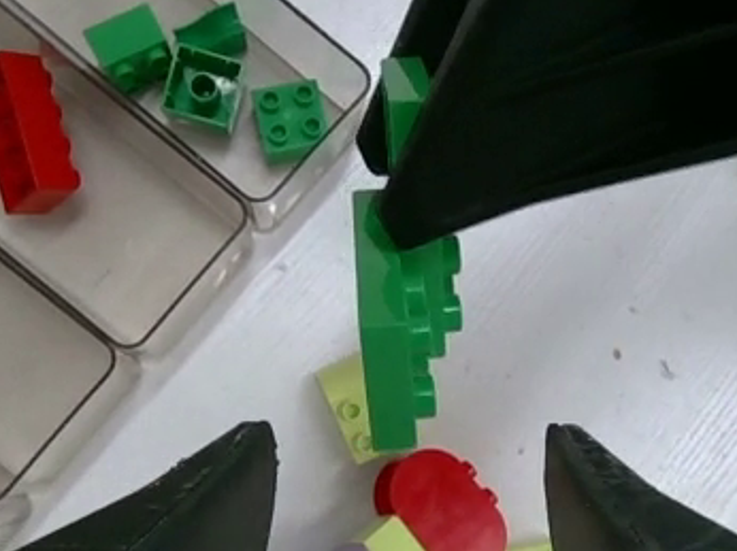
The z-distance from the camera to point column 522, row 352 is 0.411 m.
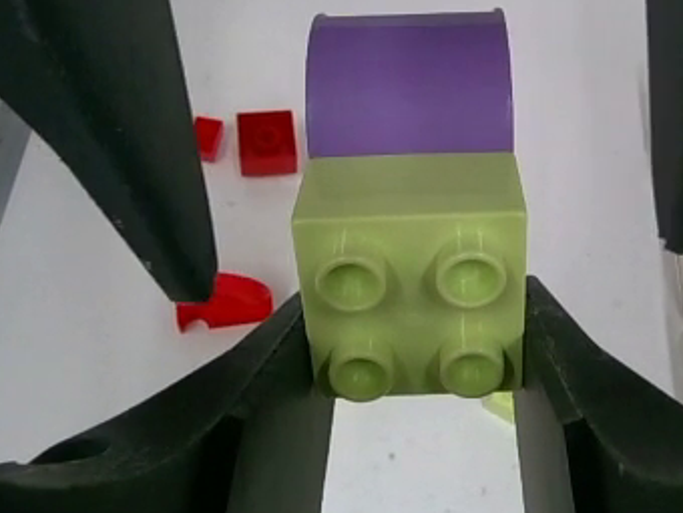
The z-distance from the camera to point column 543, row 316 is 0.117 m.
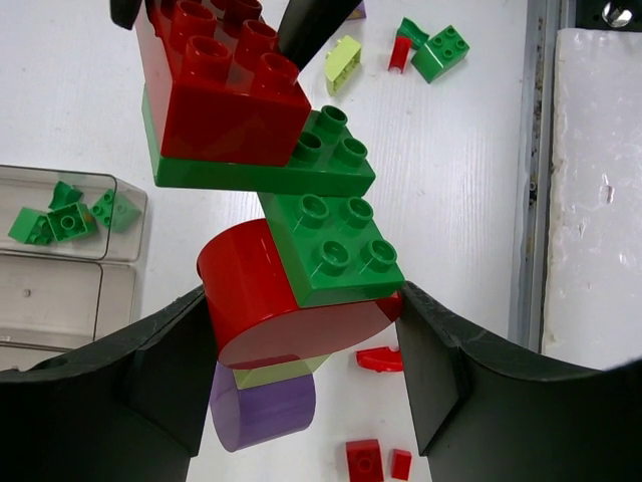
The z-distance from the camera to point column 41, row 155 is 0.412 m.
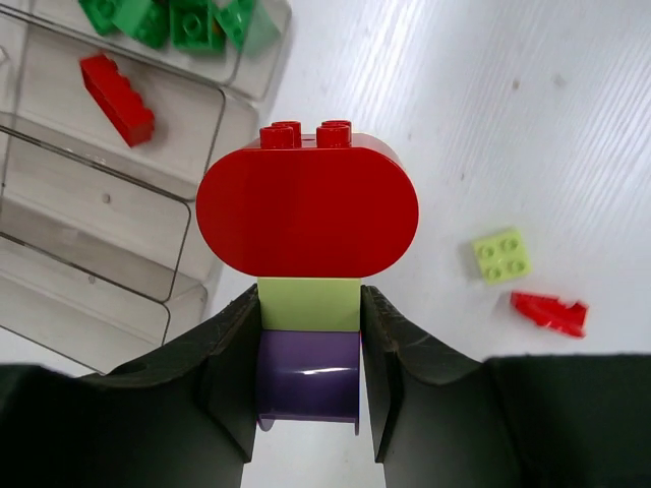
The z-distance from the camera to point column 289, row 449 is 0.358 m.
